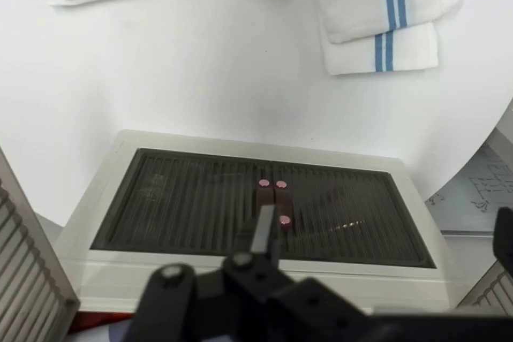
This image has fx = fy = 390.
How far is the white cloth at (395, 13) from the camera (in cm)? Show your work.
Physical size: about 16.2 cm
Edge pixels: (319, 13), (444, 13)
Apparent size = 444 - 319 = 125 px
Distance from the camera = focal length * physical size / apparent size = 390 * 16.2 / 125 = 50.5 cm
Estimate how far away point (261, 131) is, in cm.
62.2
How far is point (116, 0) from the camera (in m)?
0.49
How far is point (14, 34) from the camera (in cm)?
50.9
